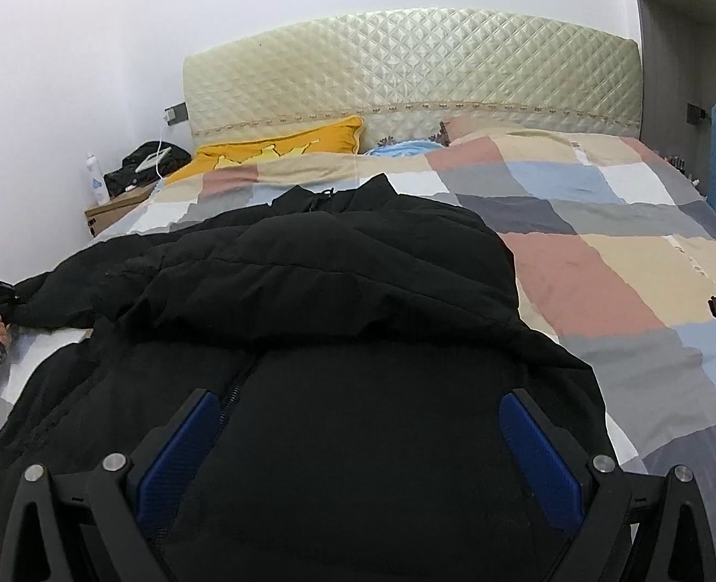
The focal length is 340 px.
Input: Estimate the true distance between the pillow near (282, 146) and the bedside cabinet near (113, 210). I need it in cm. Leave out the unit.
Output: 73.9
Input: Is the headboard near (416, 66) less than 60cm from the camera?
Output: no
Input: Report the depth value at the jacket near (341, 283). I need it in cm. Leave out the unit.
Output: 25.5
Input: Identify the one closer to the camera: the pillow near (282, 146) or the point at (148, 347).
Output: point at (148, 347)
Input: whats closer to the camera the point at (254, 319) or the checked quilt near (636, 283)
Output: point at (254, 319)
